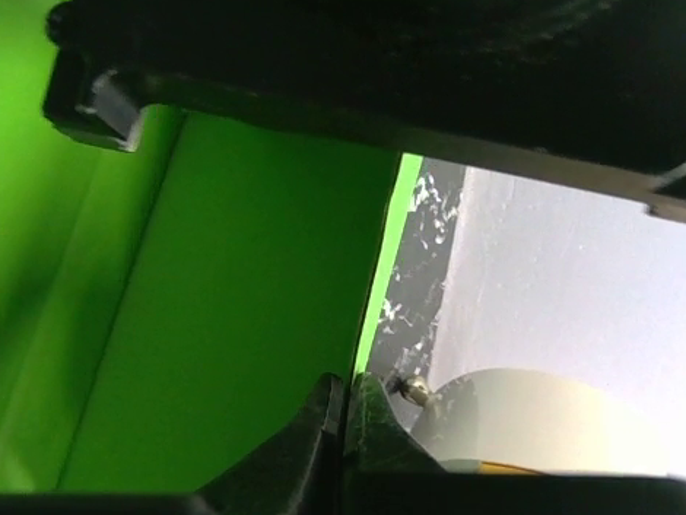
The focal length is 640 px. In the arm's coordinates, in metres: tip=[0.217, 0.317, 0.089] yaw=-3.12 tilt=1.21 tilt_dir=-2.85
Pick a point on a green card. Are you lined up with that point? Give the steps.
Green card: at (241, 292)
Going straight down, the gripper lands at: (82, 316)
Error right in the picture: about 0.019 m
Error up in the picture: about 0.006 m
Picture right, in the arm's axes = (cos(yaw), sin(yaw)) = (cos(-3.12), sin(-3.12)) = (-1.000, -0.022)
Picture up, in the arm's axes = (-sin(yaw), cos(yaw)) = (0.022, -1.000)
Move = error right * picture right + error up * picture up = 0.019 * (-1.000, -0.022) + 0.006 * (0.022, -1.000) = (-0.019, -0.006) m
Target = tip + move = (0.217, 0.317) + (-0.019, -0.006) = (0.198, 0.311) m
Length of the move = sqrt((-0.019)^2 + (-0.006)^2) = 0.01992 m
Lined up (within 0.02 m)? 0.01992 < 0.02, so yes
